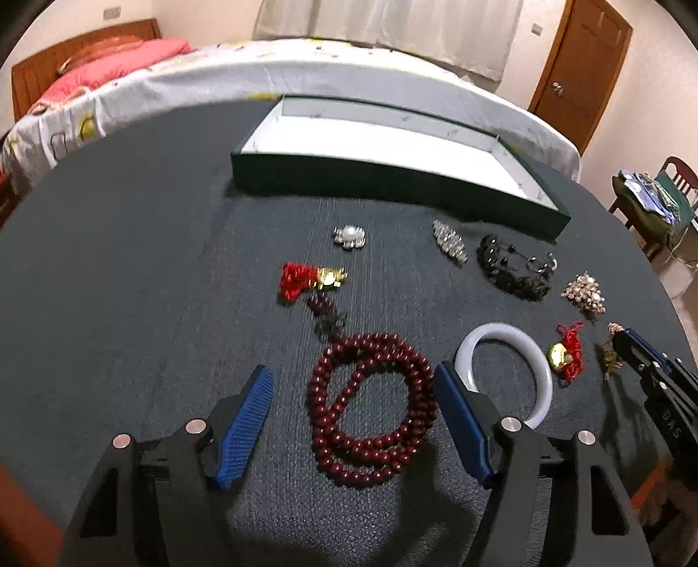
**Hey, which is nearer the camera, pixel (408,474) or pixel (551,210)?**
pixel (408,474)

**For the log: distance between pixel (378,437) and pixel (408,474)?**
about 2.3 centimetres

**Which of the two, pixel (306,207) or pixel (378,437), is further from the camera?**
pixel (306,207)

